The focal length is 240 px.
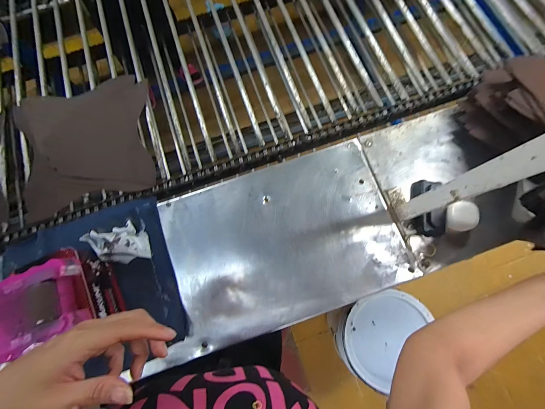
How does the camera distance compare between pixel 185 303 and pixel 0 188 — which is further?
pixel 0 188

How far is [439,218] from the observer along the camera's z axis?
0.455 meters

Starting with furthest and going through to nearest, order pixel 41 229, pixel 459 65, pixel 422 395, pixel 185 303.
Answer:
pixel 459 65 > pixel 41 229 > pixel 185 303 > pixel 422 395

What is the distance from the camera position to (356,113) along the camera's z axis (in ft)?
1.808

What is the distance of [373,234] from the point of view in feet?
1.545

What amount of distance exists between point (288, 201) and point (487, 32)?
2.154 ft

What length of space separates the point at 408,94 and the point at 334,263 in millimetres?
423

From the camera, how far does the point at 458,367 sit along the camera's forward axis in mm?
333

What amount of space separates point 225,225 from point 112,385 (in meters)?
0.308

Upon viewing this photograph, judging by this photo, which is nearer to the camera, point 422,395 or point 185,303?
point 422,395

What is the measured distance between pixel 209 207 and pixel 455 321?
1.498 feet

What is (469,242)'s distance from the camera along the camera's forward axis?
46.8 cm

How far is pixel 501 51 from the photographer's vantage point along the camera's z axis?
22.71 inches

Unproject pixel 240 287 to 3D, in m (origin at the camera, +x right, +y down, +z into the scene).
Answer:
(-0.060, 0.156, 0.459)

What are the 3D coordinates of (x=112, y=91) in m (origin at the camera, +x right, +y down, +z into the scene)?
(-0.409, -0.290, 0.620)

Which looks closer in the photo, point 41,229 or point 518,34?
point 41,229

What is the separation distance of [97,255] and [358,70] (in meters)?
0.674

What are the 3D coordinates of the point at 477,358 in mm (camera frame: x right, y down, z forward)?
(284, 213, 336)

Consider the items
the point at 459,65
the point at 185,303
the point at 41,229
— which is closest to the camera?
the point at 185,303

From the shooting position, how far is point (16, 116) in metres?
0.571

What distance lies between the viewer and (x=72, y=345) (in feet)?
0.634

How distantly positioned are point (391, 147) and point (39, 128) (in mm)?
781

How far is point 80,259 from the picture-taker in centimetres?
39.8
